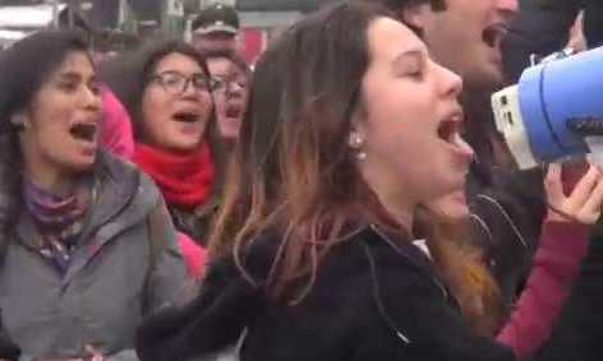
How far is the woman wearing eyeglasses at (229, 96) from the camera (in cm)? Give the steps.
Endpoints: (215, 49), (232, 143)
Actual size ≈ 34.8 cm
Apparent size = √((232 − 215)² + (143 − 49)²) = 96 px
Focal length ≈ 1490 px
Distance from the camera = focal length × actual size ÷ apparent size = 1490 × 34.8 ÷ 96 = 540.1 cm
